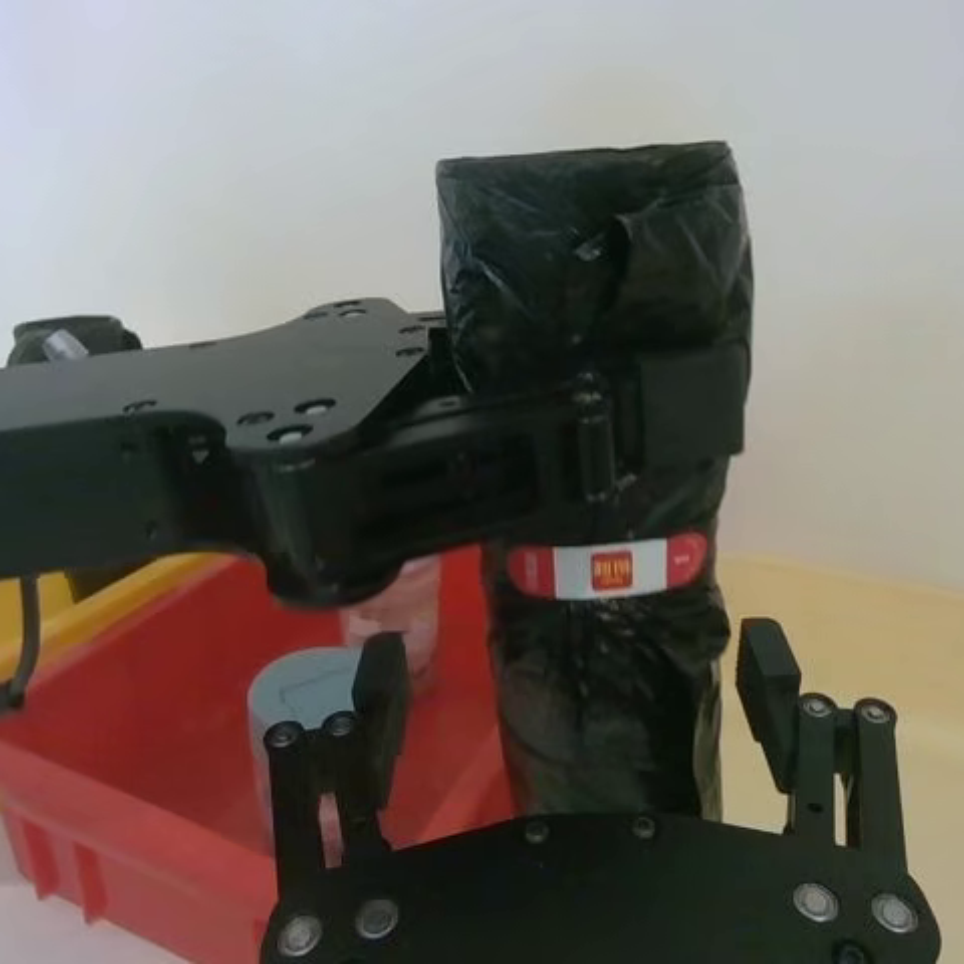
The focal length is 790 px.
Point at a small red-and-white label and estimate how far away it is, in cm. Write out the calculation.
Position in the image: (643, 567)
Edge pixels: (511, 577), (703, 561)
Apparent size = sqrt((703 - 511)^2 + (577 - 561)^2) = 193 px
Real size ≈ 3.9 cm
Depth = focal length * real size / apparent size = 790 * 3.9 / 193 = 16.0 cm
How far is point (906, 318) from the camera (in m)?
0.38
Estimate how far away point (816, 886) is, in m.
0.09
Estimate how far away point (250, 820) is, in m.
0.33
